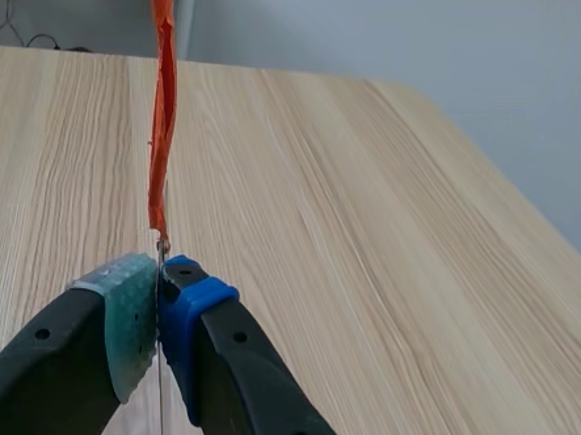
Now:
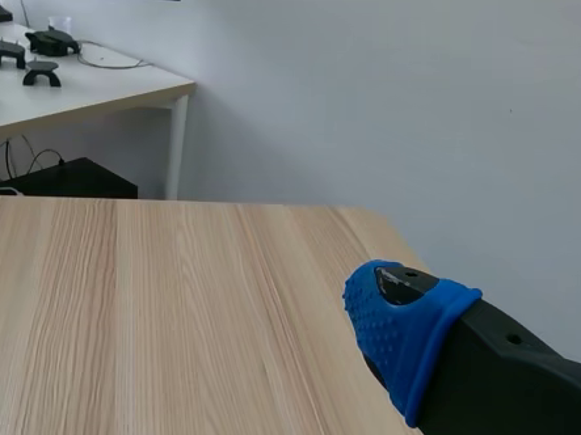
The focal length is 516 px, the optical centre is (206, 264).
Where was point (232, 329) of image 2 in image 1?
[264, 181]
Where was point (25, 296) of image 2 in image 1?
[29, 140]
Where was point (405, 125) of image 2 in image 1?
out of view
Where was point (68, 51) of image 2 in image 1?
out of view
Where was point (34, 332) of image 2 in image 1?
[42, 173]
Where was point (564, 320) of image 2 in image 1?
out of view
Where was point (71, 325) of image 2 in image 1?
[83, 169]
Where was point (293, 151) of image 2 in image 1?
[312, 34]
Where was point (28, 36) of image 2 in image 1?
out of view
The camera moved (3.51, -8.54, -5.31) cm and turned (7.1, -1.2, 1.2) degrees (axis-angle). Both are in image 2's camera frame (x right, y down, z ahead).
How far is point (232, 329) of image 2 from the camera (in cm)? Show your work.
Same point in image 1: (264, 181)
Lens distortion: small
Corrected for the turn = (264, 181) rotated by (-7.1, 1.2, -1.2) degrees = (273, 244)
Shift in y = 244 - 329 = -85 px
Pixels from centre = 244 - 264 = -20 px
Depth = (focal length * move down - pixels from centre * move ahead) / shift = (516 * (-8.54) - (-20) * (-5.31)) / (-85) = (-4406.64 - 106.2) / (-85) = -4512.84 / (-85) = 53.1 cm
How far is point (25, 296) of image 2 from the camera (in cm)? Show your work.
Same point in image 1: (29, 140)
Lens distortion: small
Corrected for the turn = (29, 140) rotated by (-7.1, 1.2, -1.2) degrees = (43, 210)
Shift in y = 210 - 296 = -86 px
Pixels from centre = 210 - 264 = -54 px
Depth = (focal length * move down - pixels from centre * move ahead) / shift = (516 * (-8.54) - (-54) * (-5.31)) / (-86) = (-4406.64 - 286.74) / (-86) = -4693.38 / (-86) = 54.6 cm
